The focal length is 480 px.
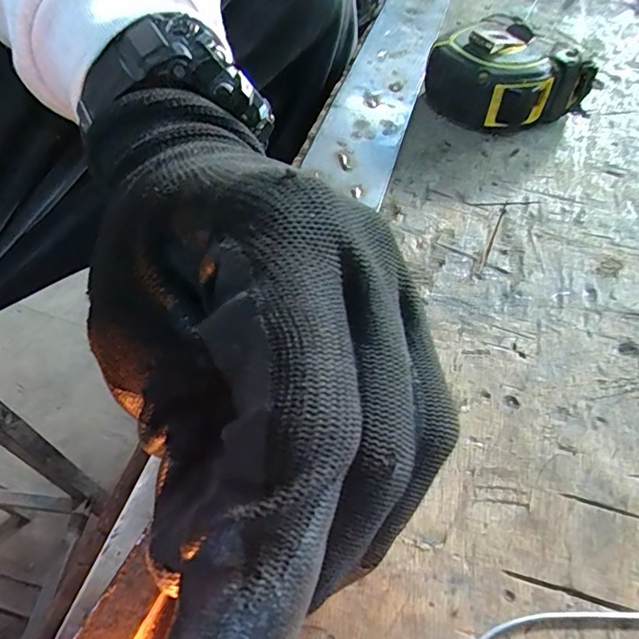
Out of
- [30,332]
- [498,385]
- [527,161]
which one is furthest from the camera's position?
[30,332]

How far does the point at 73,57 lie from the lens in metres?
0.164

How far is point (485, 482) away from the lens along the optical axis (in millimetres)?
155

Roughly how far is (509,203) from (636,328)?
8.1 cm

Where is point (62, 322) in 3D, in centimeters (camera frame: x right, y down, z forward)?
(-60.0, 0.7, 111.4)

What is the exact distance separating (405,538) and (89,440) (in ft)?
3.099

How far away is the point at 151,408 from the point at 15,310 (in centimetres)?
122.1

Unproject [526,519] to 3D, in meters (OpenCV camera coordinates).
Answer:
(0.063, 0.061, 0.148)

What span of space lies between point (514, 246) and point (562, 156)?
0.256 feet

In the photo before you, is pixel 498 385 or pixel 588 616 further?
pixel 498 385

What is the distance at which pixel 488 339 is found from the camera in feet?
0.616

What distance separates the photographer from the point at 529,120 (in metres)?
0.274

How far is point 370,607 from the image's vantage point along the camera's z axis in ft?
0.439

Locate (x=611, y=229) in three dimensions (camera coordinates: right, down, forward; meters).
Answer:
(0.135, -0.042, 0.225)

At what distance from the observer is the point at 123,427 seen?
3.145 ft

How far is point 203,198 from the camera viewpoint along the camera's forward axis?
0.099 m

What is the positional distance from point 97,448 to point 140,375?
951 millimetres

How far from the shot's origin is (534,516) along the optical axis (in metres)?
0.149

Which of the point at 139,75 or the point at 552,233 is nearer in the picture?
the point at 139,75

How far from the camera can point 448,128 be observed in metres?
0.271

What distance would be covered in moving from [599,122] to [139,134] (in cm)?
26.6

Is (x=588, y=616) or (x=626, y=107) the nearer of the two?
(x=588, y=616)

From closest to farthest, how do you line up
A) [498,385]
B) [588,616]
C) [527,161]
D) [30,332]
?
[588,616] → [498,385] → [527,161] → [30,332]
